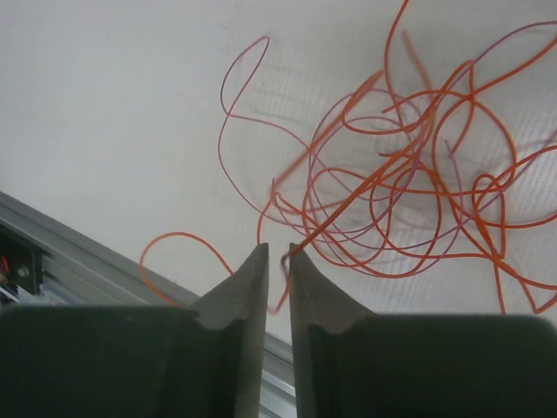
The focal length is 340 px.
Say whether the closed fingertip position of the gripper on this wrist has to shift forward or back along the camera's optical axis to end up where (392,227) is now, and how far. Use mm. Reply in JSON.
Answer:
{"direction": "forward", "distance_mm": 77}

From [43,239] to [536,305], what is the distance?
1.625 ft

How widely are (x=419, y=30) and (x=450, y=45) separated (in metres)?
0.020

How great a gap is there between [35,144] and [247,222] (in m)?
0.283

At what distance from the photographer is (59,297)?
0.424 m

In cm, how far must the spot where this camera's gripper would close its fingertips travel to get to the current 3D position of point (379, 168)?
10.7

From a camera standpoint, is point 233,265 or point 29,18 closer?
point 233,265

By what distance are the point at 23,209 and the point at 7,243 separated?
5.3cm

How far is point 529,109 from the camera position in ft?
0.599

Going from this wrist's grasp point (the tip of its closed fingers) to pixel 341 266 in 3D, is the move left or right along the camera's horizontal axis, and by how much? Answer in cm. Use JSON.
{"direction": "right", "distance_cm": 4.5}

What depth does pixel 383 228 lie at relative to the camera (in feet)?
0.752

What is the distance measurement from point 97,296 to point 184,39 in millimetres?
299

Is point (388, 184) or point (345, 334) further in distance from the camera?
point (388, 184)

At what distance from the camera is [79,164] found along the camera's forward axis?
0.354 m

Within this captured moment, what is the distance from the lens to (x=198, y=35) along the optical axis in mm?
262

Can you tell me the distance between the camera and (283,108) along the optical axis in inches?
9.59

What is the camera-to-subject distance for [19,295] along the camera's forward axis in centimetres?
47.1

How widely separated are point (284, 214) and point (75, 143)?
24.4 cm

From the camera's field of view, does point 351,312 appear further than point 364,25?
No

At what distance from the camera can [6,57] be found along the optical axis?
366mm

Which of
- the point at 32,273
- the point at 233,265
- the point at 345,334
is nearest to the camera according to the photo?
the point at 345,334

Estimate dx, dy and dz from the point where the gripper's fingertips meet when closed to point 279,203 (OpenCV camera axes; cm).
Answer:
(0.0, -2.2, 11.1)

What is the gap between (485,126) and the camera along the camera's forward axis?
0.631ft

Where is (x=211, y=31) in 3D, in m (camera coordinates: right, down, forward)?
(-0.053, -0.133, 0.256)

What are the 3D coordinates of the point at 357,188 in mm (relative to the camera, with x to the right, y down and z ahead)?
(51, -14, 231)

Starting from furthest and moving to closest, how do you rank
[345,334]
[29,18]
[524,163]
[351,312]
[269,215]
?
[29,18]
[269,215]
[524,163]
[351,312]
[345,334]

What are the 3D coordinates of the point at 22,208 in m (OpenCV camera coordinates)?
(-0.327, 0.001, 0.422)
